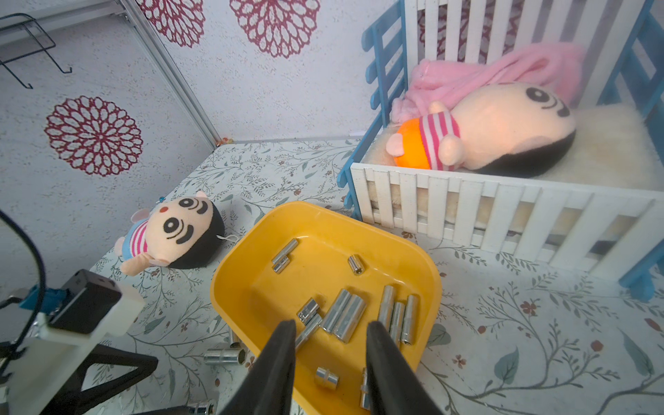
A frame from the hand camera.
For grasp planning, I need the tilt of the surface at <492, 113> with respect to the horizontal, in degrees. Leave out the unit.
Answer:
39
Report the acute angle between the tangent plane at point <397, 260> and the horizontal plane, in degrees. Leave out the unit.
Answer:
84
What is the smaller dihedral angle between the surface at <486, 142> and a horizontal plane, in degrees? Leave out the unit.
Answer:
72
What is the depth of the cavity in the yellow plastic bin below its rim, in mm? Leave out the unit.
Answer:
64
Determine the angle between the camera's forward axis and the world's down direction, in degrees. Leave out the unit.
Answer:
47
